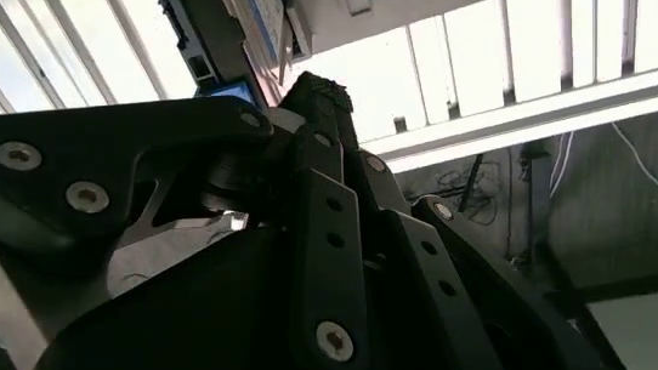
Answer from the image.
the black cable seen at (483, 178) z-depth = 1.404 metres
